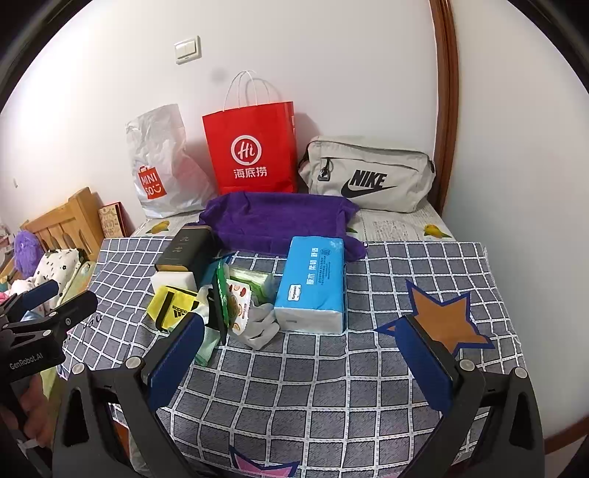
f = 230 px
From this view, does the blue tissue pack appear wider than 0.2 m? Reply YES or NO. NO
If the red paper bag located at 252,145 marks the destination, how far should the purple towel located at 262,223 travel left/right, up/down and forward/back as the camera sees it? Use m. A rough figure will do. left: 0.03 m, up: 0.21 m and back: 0.00 m
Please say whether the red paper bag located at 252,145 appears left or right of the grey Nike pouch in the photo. left
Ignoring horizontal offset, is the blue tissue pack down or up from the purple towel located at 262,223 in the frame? down
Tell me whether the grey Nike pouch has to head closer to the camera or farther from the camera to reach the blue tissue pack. closer
